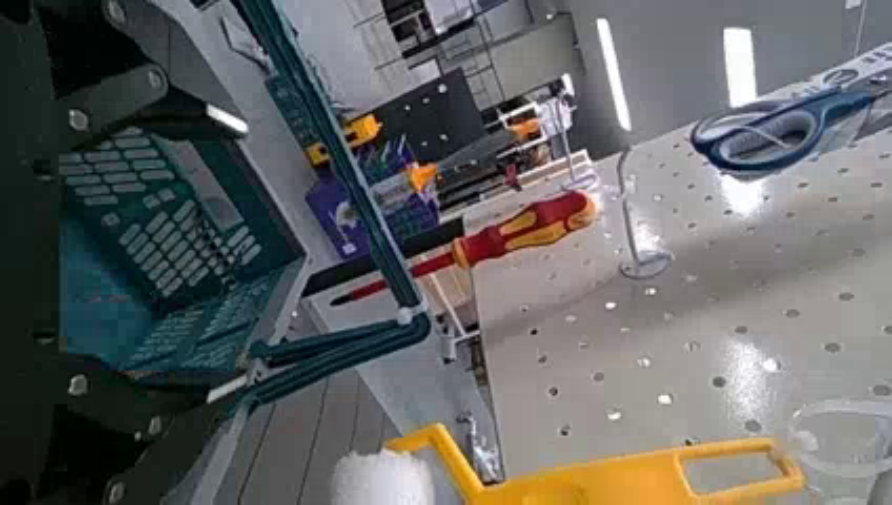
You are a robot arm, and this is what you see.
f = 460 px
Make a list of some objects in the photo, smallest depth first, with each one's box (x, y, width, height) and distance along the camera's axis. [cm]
blue handled scissors: [690, 72, 202, 105]; 27.6 cm
red and yellow screwdriver: [330, 191, 267, 114]; 30.4 cm
teal plastic basket: [59, 128, 246, 247]; 38.5 cm
purple box: [305, 143, 133, 116]; 255.3 cm
yellow plastic tool: [305, 114, 78, 52]; 271.8 cm
black pegboard panel: [372, 69, 114, 93]; 305.4 cm

